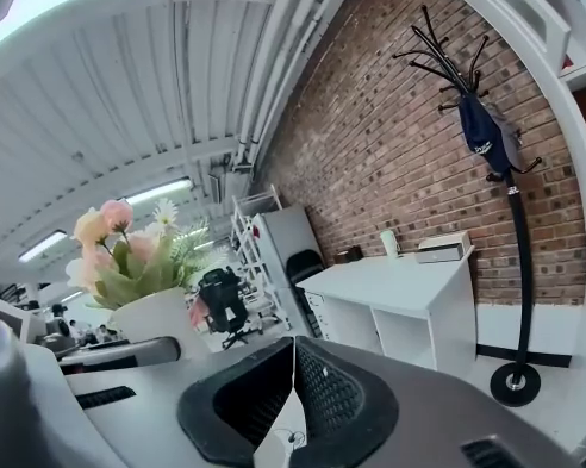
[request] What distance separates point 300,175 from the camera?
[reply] 200.3 cm
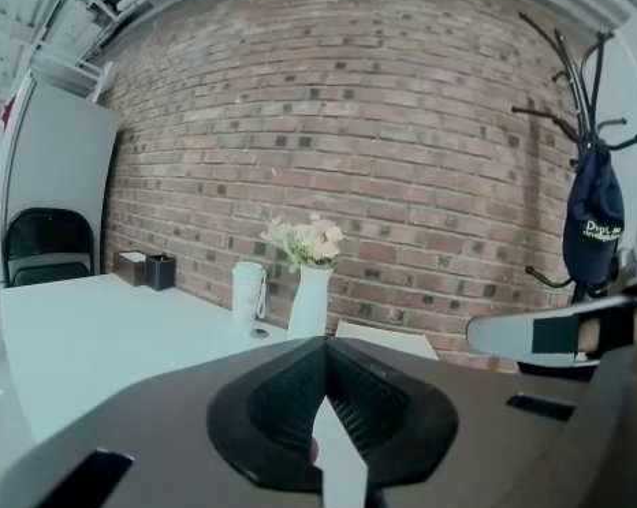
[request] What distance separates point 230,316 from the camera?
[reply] 62.4 cm
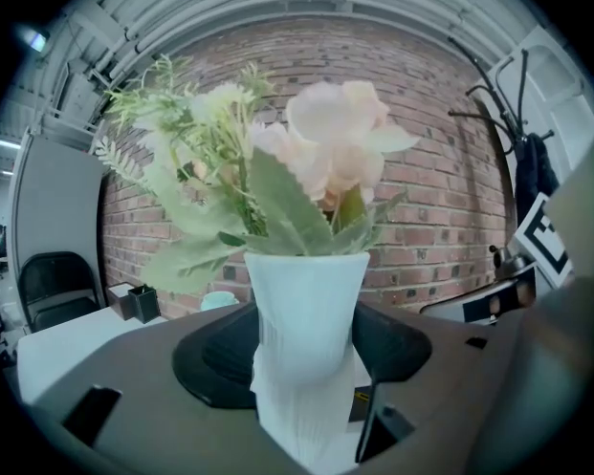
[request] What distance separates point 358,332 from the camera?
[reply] 7.2 cm
